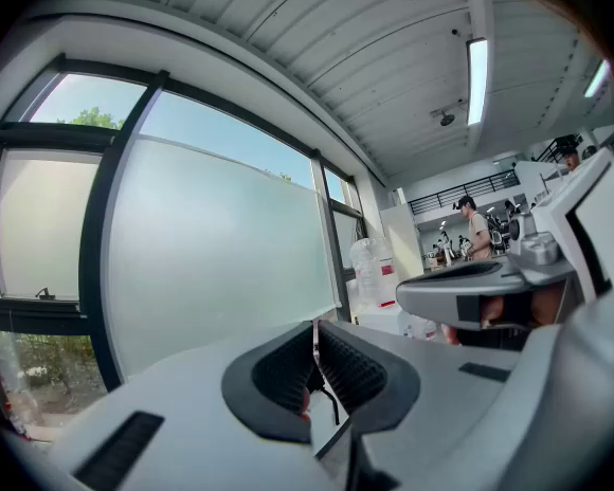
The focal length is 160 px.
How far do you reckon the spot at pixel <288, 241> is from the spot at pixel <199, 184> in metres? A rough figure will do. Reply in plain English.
Around 0.7 metres.
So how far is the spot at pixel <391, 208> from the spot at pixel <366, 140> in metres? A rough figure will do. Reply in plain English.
Around 1.1 metres.
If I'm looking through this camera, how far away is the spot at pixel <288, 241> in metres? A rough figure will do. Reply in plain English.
About 1.3 metres.
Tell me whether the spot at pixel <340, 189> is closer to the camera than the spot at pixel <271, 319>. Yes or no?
no
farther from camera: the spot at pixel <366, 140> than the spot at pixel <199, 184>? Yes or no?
yes
